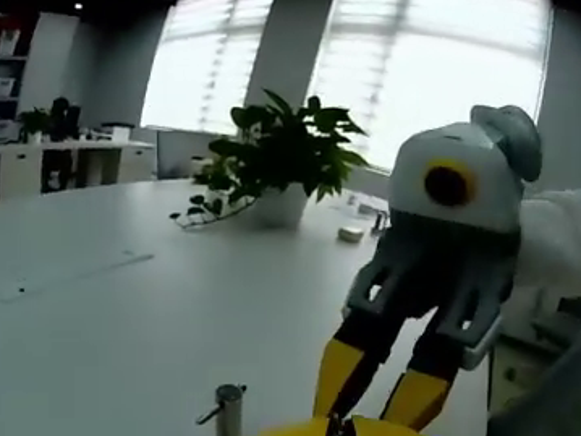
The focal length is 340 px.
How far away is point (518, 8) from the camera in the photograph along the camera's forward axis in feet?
6.03

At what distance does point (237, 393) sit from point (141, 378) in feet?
0.45

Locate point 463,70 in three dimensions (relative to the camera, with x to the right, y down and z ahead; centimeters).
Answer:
(123.2, -115.2, 215.1)

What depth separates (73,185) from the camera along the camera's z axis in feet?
11.31

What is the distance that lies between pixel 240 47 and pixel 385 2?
1.53 m

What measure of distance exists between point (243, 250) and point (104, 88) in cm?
529.2

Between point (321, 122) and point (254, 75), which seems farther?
point (254, 75)

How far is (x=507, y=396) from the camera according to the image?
53.20 inches

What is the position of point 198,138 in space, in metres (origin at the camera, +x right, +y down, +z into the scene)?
(-0.524, -0.455, 1.855)

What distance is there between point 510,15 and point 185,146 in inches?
98.24

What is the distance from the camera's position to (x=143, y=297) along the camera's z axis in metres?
0.43

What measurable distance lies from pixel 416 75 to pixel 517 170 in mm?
2568

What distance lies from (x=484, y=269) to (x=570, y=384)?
0.20 m

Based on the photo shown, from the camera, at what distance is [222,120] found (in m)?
3.38

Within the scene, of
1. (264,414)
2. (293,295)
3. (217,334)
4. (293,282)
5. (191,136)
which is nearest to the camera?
(264,414)

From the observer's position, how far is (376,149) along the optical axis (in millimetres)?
2557

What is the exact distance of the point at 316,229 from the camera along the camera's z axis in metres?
0.98

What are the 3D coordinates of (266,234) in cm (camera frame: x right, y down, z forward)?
(-5.9, 3.9, 83.0)

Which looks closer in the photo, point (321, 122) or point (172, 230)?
point (172, 230)

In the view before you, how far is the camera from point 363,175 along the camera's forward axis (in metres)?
2.59

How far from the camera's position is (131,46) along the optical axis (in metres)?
4.20

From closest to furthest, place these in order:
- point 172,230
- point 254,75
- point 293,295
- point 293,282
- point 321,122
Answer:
1. point 293,295
2. point 293,282
3. point 172,230
4. point 321,122
5. point 254,75

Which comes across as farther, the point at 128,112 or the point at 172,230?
the point at 128,112
